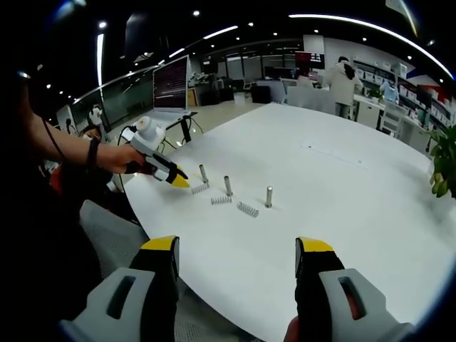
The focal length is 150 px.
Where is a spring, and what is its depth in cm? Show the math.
Pixel: (243, 206)
Edges: (237, 204), (257, 214)
Size in pixels = √((257 - 237)² + (214 - 204)²) = 22 px
True size ≈ 5.3 cm
Distance = focal length · true size / size in pixels = 150 · 5.3 / 22 = 36.1 cm
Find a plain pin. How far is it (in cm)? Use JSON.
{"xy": [201, 167], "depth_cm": 40.4}
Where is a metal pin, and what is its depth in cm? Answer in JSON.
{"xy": [268, 204], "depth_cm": 33.7}
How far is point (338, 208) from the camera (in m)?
0.300
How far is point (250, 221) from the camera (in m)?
0.315
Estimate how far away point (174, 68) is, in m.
0.490
